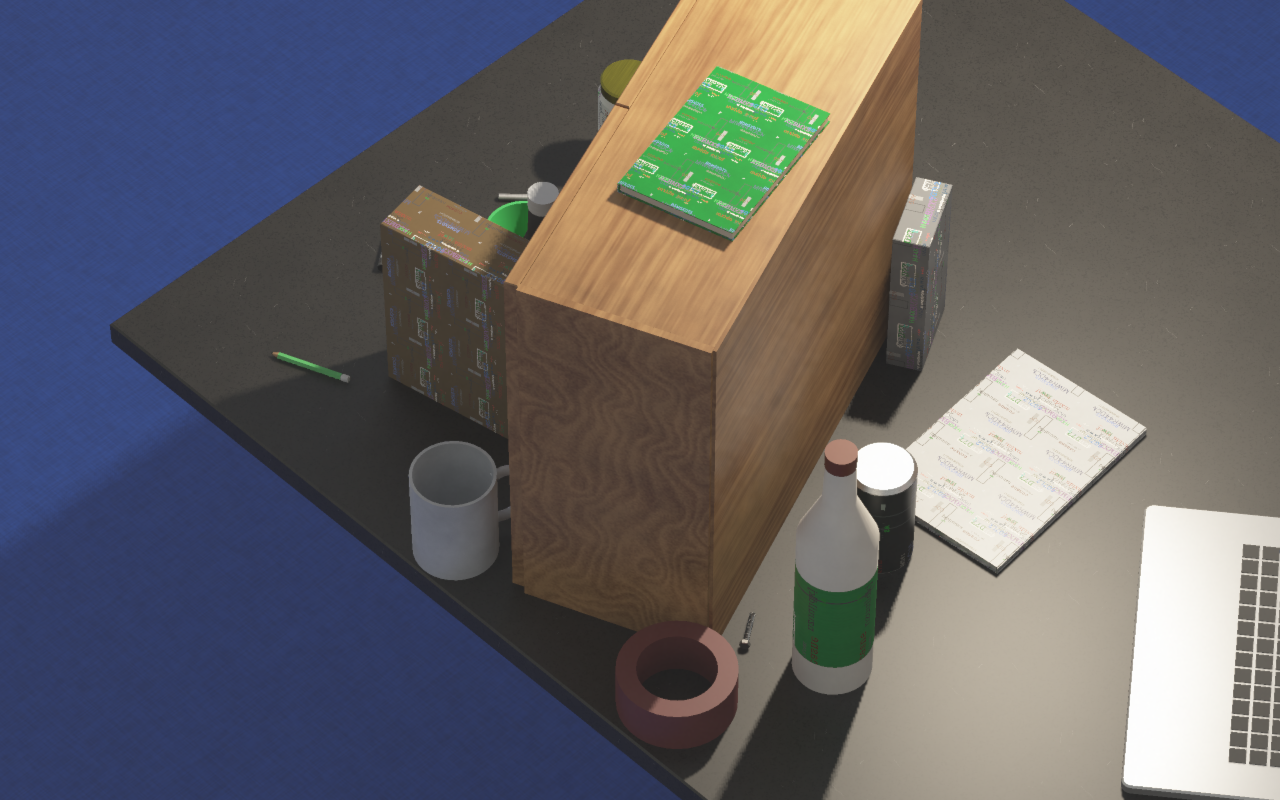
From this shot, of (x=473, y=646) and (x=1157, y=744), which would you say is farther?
(x=473, y=646)

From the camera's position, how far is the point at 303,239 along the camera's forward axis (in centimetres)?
512.3

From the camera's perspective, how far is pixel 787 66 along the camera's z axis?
4.688 meters

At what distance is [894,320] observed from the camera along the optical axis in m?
4.960

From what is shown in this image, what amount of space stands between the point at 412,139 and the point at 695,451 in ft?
2.574

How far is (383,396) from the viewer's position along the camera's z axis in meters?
4.982

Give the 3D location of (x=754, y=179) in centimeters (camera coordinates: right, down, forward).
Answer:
(10.3, -19.9, 457.6)

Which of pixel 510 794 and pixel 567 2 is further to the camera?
pixel 567 2

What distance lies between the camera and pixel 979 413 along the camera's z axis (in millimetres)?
4955

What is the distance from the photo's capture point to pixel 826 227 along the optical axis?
4.678 m

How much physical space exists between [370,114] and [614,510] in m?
1.959

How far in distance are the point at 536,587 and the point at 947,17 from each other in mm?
894

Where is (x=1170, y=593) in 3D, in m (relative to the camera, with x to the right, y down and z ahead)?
(0.502, 0.183, 4.800)

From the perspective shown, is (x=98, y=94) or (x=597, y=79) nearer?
(x=597, y=79)

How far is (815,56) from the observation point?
15.410 ft

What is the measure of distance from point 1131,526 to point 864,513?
1.269ft

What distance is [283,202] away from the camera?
6.437 metres
